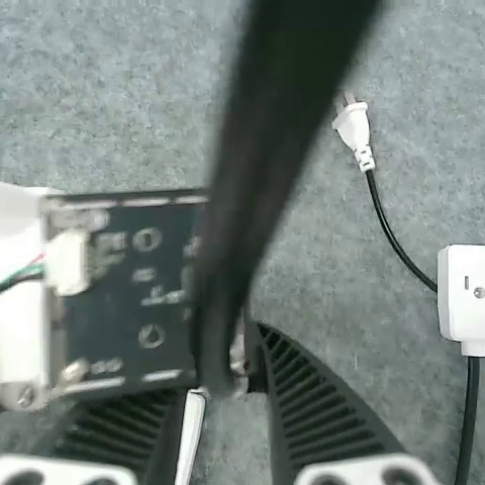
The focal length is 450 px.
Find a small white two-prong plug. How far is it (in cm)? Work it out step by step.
Location: (351, 121)
Opposite edges: (339, 133), (369, 129)
Size in pixels = sqrt((369 - 339)**2 + (133 - 129)**2) = 30 px
Actual size ~ 1.8 cm
Distance from the camera = focal length * actual size / size in pixels = 450 * 1.8 / 30 = 27.0 cm
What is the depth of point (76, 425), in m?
0.084
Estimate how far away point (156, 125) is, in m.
0.273
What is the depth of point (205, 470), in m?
0.222
